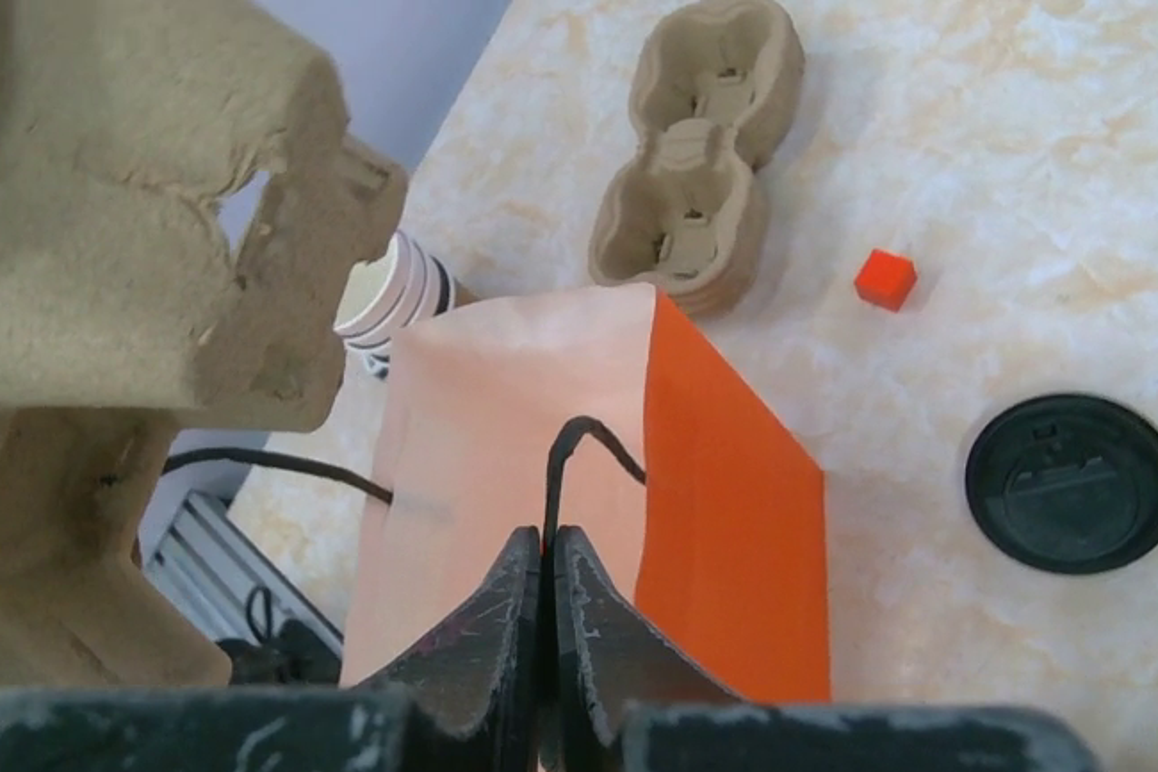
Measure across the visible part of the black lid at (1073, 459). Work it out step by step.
Actual size ≈ 9.0 cm
Edges: (1073, 394), (1073, 573)
Size in pixels = 573 − 394 = 179 px
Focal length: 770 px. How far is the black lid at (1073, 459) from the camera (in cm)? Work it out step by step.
Distance from the camera = focal length × actual size / size in pixels = 770 × 9.0 / 179 = 38.7 cm
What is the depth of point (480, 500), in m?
0.268
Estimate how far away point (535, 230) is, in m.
0.641
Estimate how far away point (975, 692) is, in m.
0.402
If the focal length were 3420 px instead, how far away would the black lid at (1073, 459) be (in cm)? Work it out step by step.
Distance from the camera = focal length × actual size / size in pixels = 3420 × 9.0 / 179 = 172.0 cm
